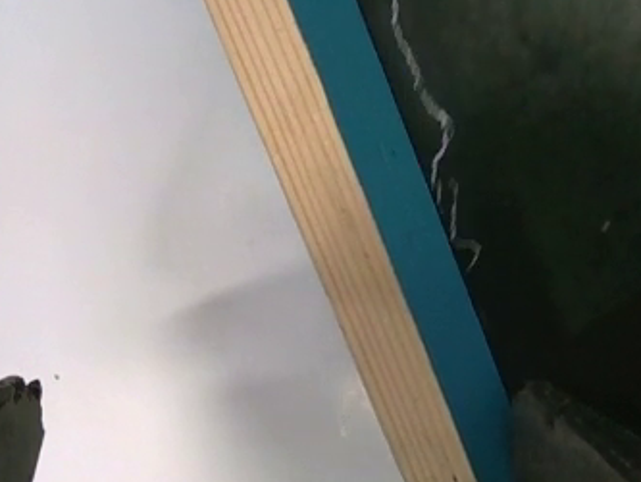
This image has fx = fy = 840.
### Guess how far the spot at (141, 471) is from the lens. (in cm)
Approx. 21.3 cm.

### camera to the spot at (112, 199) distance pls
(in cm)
Approx. 18.7 cm.

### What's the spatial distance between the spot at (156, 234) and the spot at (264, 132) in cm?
Approx. 4.9 cm.

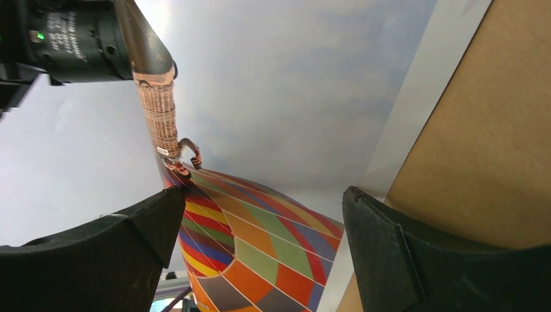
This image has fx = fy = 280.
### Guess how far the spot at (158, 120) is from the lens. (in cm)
Approx. 12.6 cm.

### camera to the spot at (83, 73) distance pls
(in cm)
Approx. 20.2 cm.

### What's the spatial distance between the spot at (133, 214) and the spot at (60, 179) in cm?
Approx. 47.6 cm.

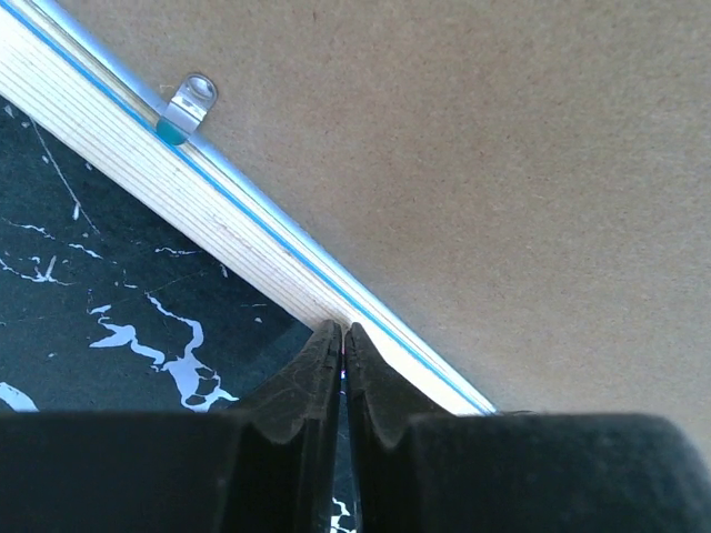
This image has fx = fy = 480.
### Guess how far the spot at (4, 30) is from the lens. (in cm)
Approx. 10.3 cm.

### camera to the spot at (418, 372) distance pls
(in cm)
Approx. 17.6 cm.

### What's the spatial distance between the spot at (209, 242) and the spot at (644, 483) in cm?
Approx. 12.7 cm.

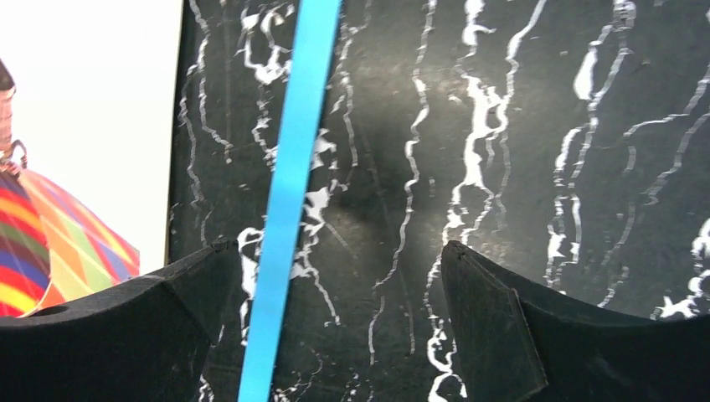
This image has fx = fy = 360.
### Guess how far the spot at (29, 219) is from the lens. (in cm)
Approx. 24.5 cm.

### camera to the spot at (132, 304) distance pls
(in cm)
Approx. 8.0 cm.

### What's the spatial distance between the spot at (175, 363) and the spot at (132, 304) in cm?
Approx. 2.7 cm.

